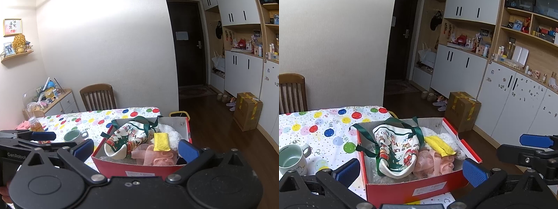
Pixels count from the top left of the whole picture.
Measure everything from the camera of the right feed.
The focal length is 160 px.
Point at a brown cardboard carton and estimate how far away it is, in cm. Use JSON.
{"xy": [462, 112], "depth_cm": 177.9}
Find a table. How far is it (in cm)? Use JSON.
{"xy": [306, 133], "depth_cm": 48.0}
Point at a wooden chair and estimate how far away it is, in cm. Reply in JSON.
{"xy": [284, 94], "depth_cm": 96.7}
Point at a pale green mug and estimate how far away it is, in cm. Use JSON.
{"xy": [291, 159], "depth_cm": 33.8}
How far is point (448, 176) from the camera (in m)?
0.315
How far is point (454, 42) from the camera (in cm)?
228.8
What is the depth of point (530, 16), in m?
1.117
